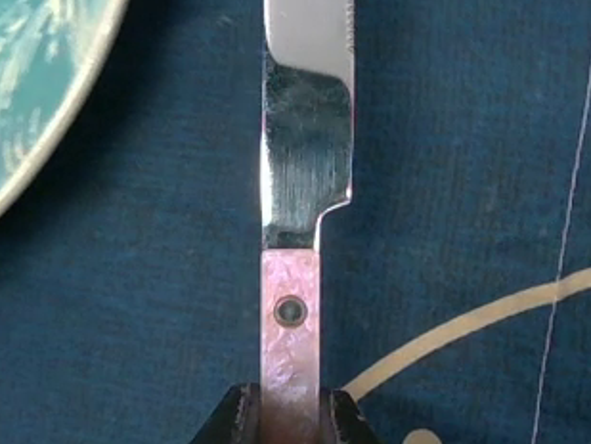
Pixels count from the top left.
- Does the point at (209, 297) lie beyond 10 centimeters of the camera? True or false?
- true
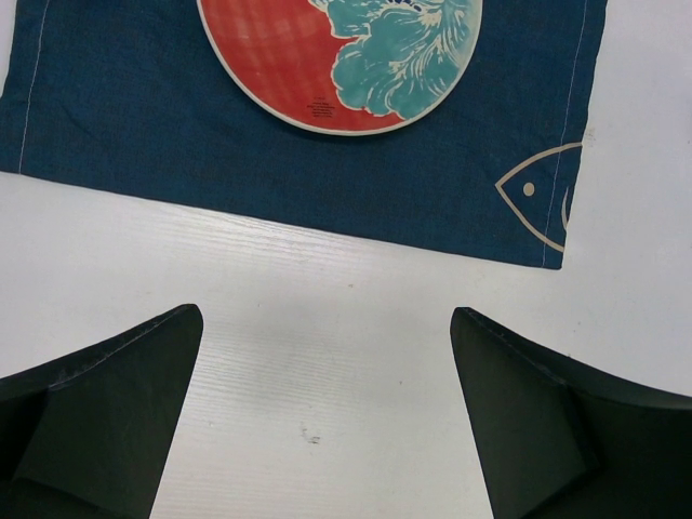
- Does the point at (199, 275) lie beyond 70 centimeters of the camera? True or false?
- false
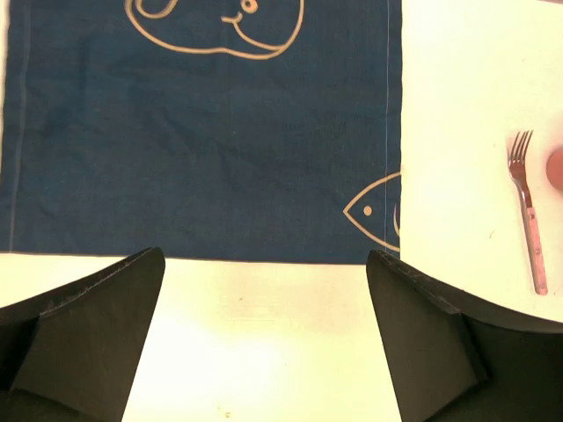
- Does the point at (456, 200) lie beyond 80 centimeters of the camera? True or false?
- false
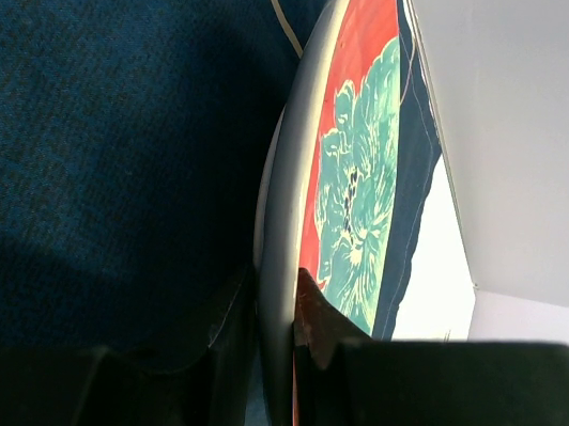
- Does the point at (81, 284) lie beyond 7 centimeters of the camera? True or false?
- true
